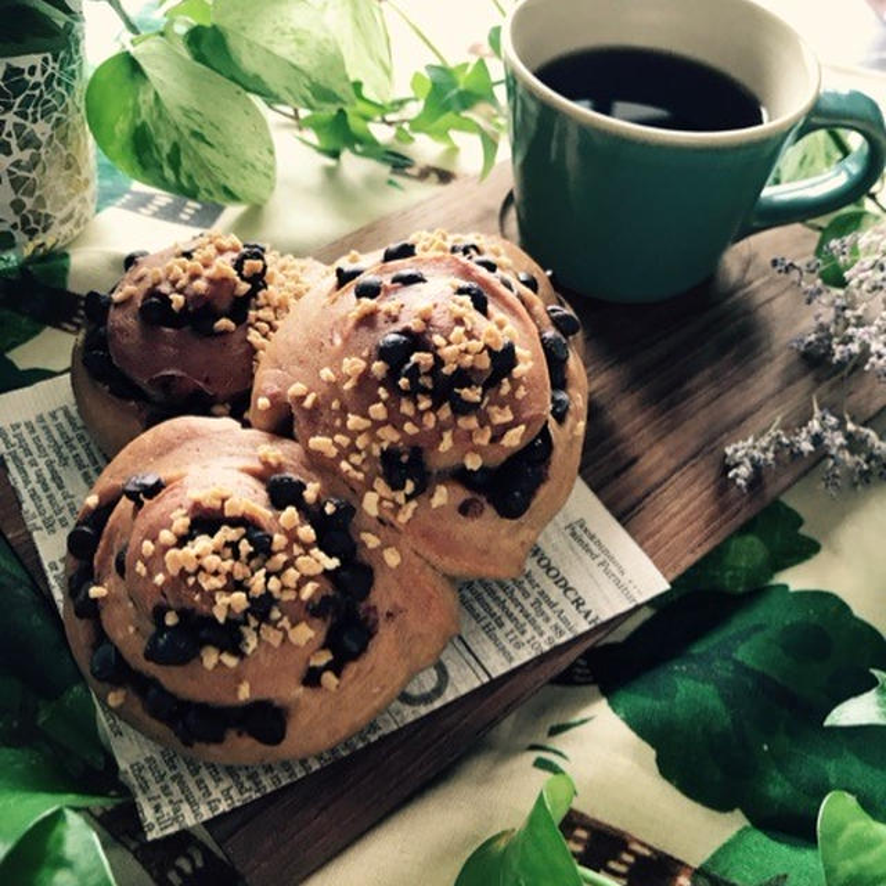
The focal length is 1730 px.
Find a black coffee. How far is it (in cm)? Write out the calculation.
Pixel: (652, 89)
Opposite edges: (539, 69), (763, 111)
Size in the image = sqrt((763 - 539)^2 + (111 - 69)^2) = 228 px
Physical size ≈ 6.7 cm
Distance from the camera = focal length * physical size / size in the image = 1730 * 6.7 / 228 = 50.8 cm
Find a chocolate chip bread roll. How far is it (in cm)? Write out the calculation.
Pixel: (244, 595)
Opposite edges: (78, 521), (413, 673)
Size in the image = sqrt((413 - 78)^2 + (673 - 521)^2) = 368 px
Physical size ≈ 8.6 cm
Distance from the camera = focal length * physical size / size in the image = 1730 * 8.6 / 368 = 40.4 cm
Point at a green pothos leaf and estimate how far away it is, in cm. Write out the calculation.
Pixel: (180, 125)
Opposite edges: (96, 72), (273, 184)
Size in the image = sqrt((273 - 96)^2 + (184 - 72)^2) = 209 px
Physical size ≈ 6.0 cm
Distance from the camera = focal length * physical size / size in the image = 1730 * 6.0 / 209 = 49.7 cm
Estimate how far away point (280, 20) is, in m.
0.501
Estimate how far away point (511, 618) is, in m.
0.442
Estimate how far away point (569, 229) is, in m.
0.508
